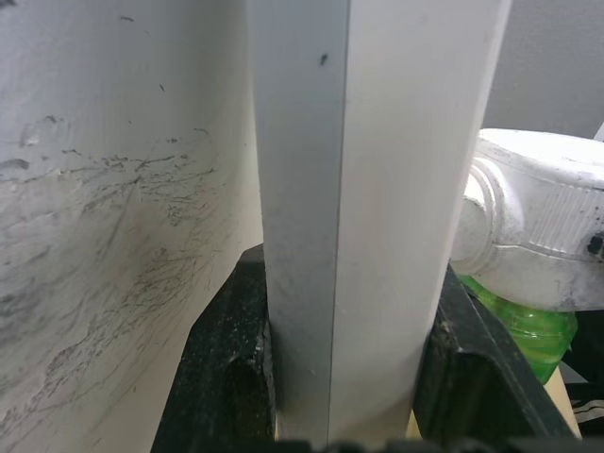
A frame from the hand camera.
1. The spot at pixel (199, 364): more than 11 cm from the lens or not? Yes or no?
no
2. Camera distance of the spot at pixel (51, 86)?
6.2 cm
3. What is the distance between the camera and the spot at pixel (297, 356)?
6.3 cm
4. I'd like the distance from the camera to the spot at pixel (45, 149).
6.4 cm
